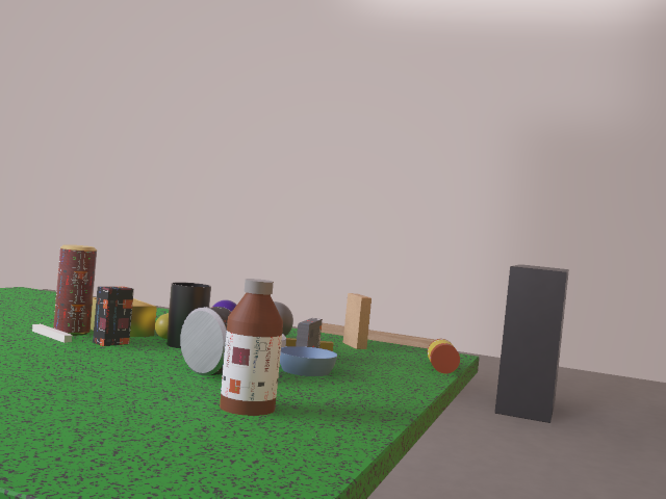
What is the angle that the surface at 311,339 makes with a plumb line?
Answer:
1°
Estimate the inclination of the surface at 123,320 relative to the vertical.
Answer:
0°
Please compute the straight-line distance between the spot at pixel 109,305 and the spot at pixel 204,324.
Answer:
20.3 centimetres
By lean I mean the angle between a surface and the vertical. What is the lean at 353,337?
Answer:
1°
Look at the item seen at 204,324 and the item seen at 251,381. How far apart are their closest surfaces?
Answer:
8.2 centimetres
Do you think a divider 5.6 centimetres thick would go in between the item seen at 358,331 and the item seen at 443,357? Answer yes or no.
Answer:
yes
